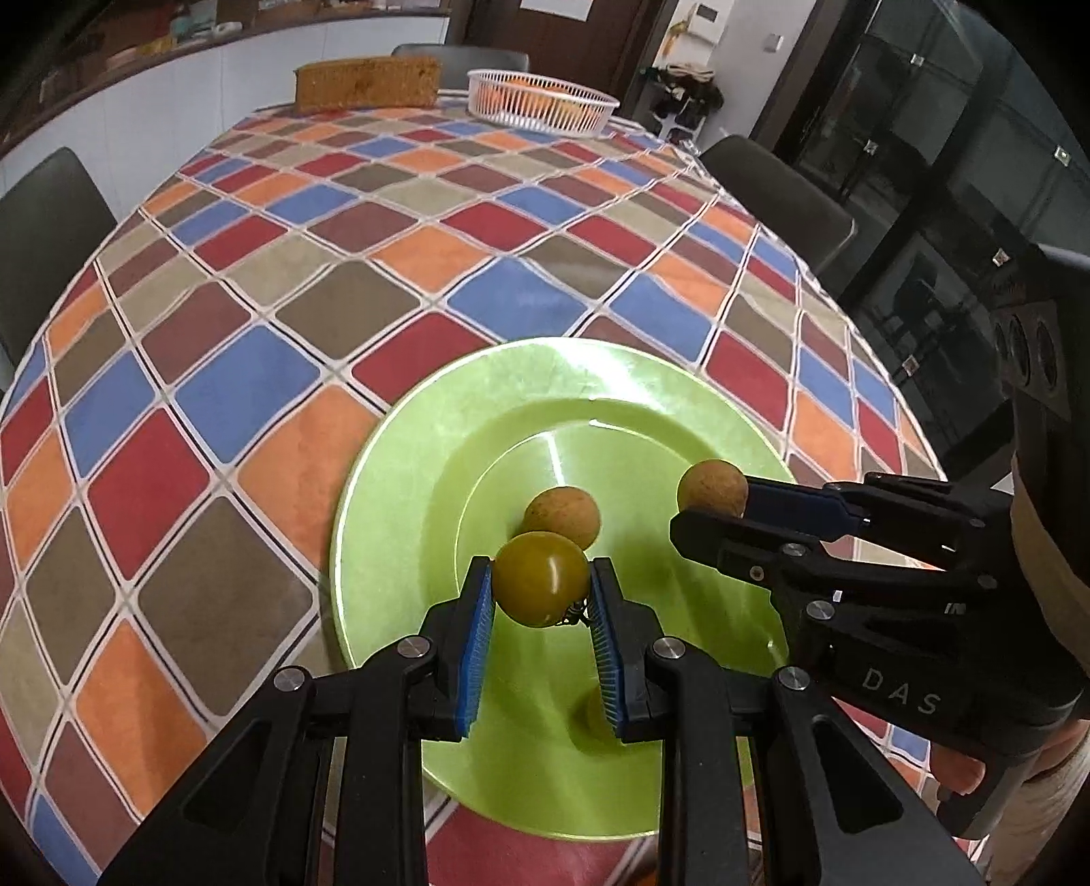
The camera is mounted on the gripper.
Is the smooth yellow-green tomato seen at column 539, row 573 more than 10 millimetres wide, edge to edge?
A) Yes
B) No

A)

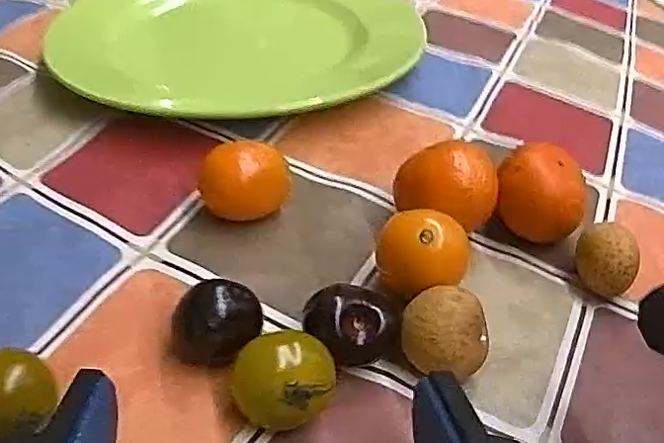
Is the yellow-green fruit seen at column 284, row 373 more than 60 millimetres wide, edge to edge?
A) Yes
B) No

B)

